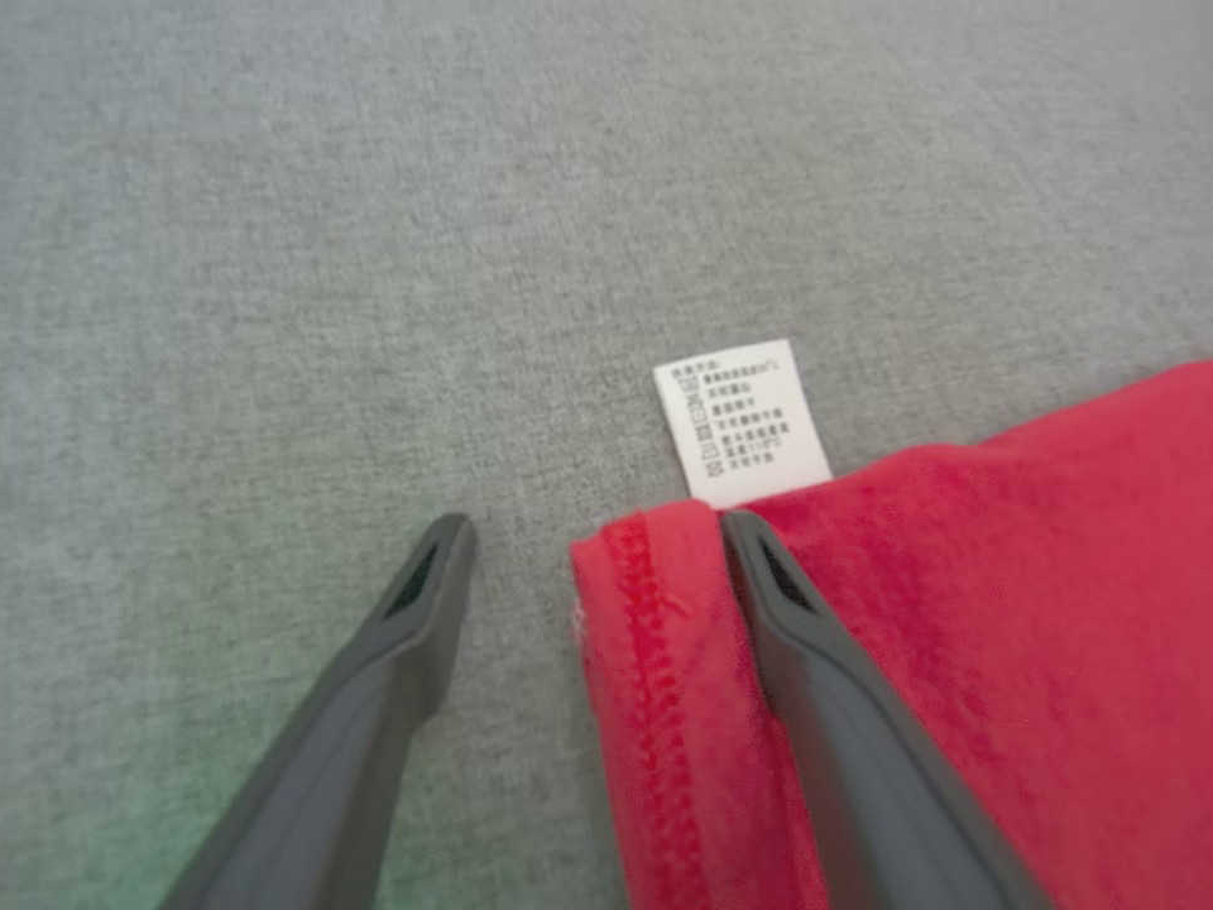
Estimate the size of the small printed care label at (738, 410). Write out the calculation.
True size ≈ 2.8 cm
Edge pixels: (722, 350), (763, 497)
Size in the image = √((763 − 722)² + (497 − 350)²) = 153 px
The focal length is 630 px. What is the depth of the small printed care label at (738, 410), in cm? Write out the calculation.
Distance = focal length × true size / size in the image = 630 × 2.8 / 153 = 11.5 cm
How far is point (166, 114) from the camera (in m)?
0.117
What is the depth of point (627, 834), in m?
0.081
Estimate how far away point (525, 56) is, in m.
0.140
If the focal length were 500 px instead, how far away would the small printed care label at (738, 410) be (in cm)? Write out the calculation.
Distance = focal length × true size / size in the image = 500 × 2.8 / 153 = 9.2 cm
